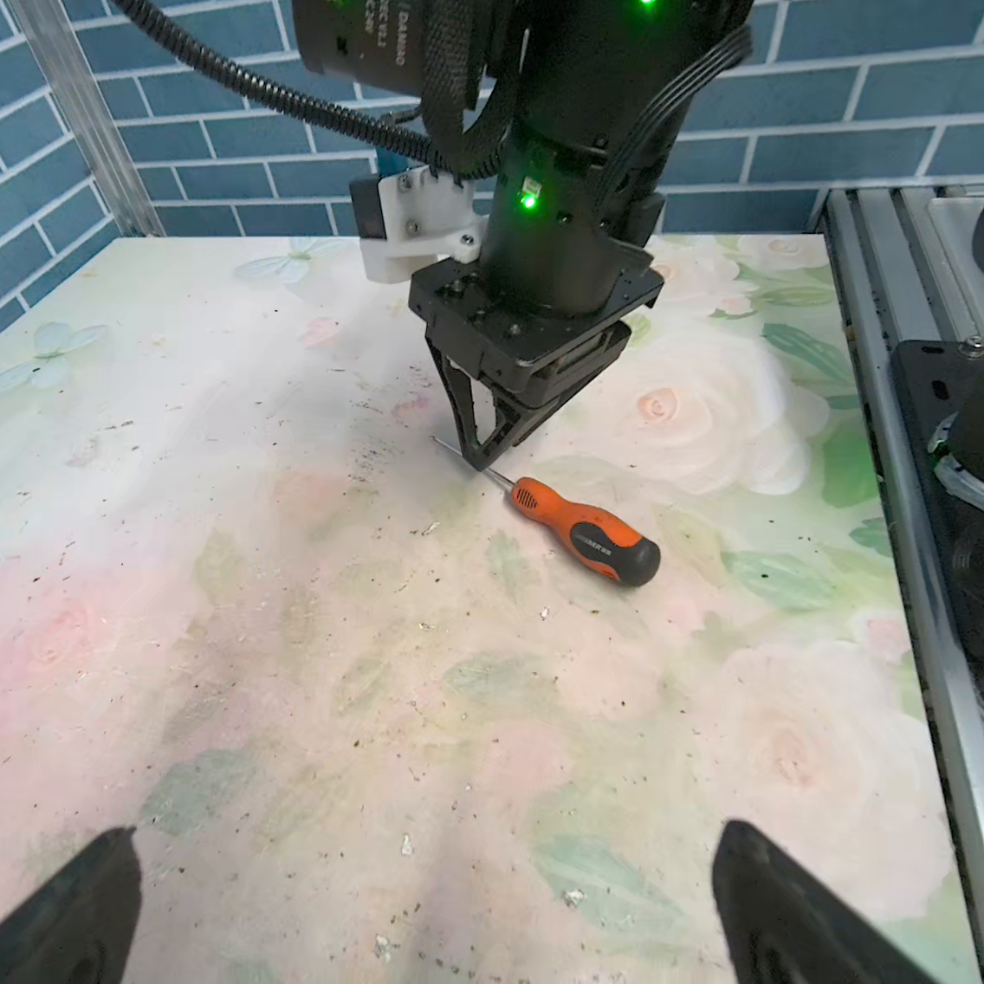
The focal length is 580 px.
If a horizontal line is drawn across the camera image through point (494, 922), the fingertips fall above it.
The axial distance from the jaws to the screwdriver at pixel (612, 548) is 16.7 centimetres.
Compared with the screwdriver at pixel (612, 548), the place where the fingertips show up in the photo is lower.
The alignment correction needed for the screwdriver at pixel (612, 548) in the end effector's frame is 8.9 centimetres right and 5.2 centimetres down.
